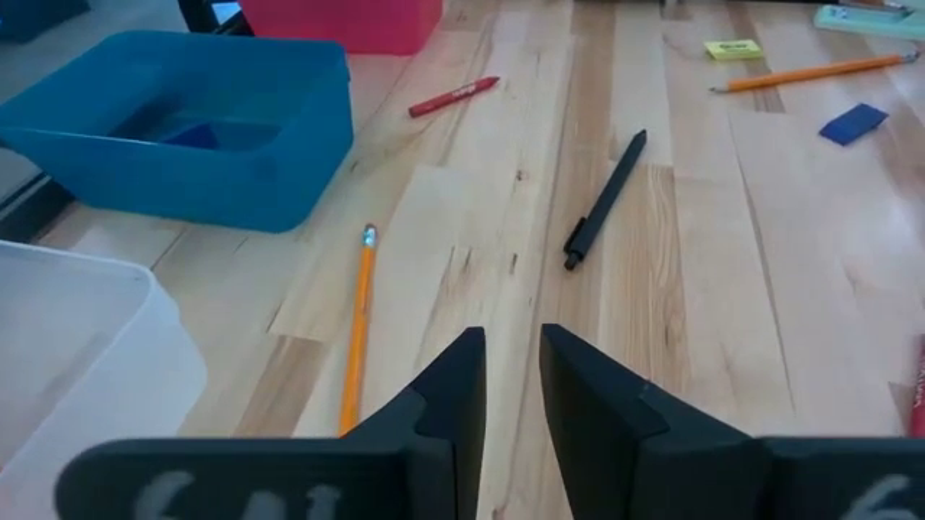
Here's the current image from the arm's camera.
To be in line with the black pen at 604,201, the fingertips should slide 7.4 cm right.
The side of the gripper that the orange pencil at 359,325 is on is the left.
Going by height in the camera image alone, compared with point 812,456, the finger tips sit higher.
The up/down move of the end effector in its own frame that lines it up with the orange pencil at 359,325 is 5.7 cm down.
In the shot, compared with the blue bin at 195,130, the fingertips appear lower.
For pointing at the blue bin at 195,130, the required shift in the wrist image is up.
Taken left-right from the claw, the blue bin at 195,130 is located 20.8 cm left.
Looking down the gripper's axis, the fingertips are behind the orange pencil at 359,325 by 12.0 cm.
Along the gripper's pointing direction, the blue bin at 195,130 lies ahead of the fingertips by 25.2 cm.
